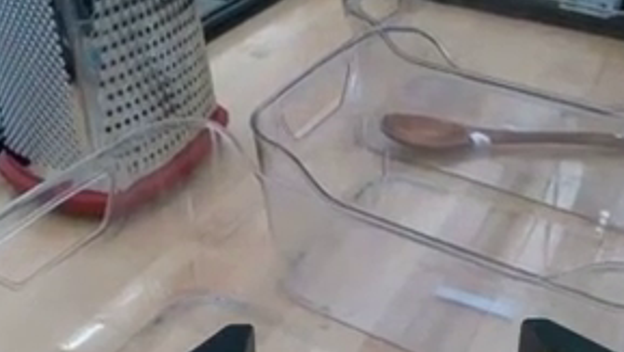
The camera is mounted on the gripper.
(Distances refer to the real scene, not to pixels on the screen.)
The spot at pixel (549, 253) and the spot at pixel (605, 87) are 26.0 cm apart.
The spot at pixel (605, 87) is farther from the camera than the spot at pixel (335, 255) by 20.0 cm.
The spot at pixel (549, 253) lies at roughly 43.8 cm from the camera.
